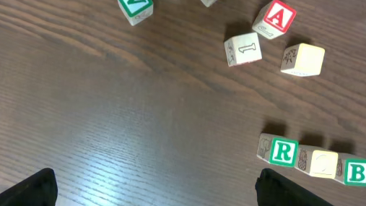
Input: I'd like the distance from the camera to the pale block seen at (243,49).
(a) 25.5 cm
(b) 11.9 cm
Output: a
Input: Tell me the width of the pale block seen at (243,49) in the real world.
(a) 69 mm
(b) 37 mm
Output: b
